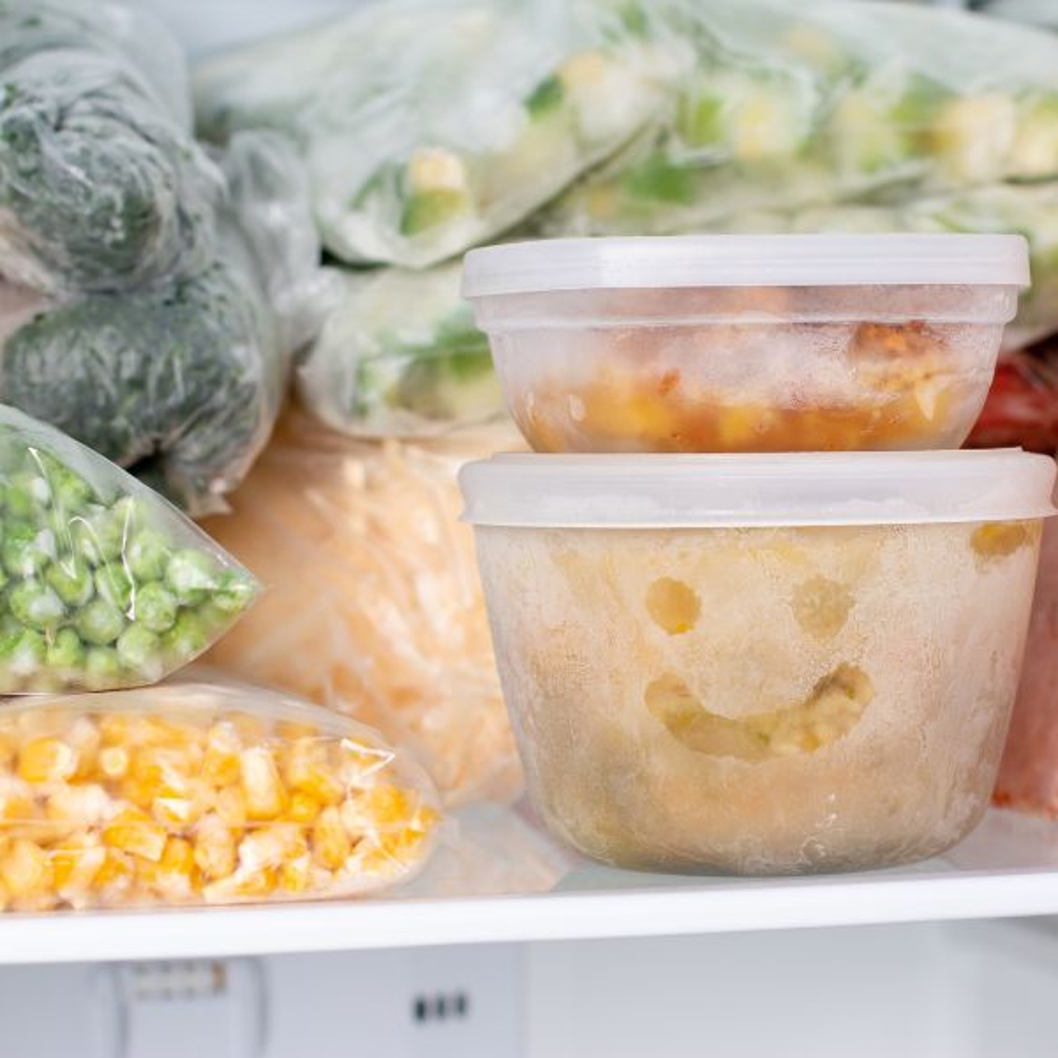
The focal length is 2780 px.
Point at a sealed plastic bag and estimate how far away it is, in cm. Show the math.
Pixel: (372, 595)
Edge pixels: (284, 418), (478, 796)
Size in the image = sqrt((478 - 284)^2 + (796 - 418)^2) = 425 px
Actual size: about 13.0 cm
Depth = focal length * actual size / size in the image = 2780 * 13.0 / 425 = 85.0 cm
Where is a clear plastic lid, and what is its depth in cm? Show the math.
Pixel: (760, 491)
Edge pixels: (464, 496), (1051, 485)
Size in the image = sqrt((1051 - 464)^2 + (496 - 485)^2) = 587 px
Actual size: about 15.5 cm
Depth = focal length * actual size / size in the image = 2780 * 15.5 / 587 = 73.4 cm
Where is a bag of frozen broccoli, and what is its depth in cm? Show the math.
Pixel: (399, 357)
Edge pixels: (300, 364), (491, 355)
Size in the image = sqrt((491 - 300)^2 + (364 - 355)^2) = 191 px
Actual size: about 5.7 cm
Depth = focal length * actual size / size in the image = 2780 * 5.7 / 191 = 83.0 cm
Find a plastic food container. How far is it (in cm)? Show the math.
Pixel: (750, 335)
Edge pixels: (491, 341), (998, 335)
Size in the image = sqrt((998 - 491)^2 + (341 - 335)^2) = 507 px
Actual size: about 13.7 cm
Depth = focal length * actual size / size in the image = 2780 * 13.7 / 507 = 75.1 cm
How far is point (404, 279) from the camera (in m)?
0.841
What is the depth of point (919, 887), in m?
0.724
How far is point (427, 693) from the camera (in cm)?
85.2
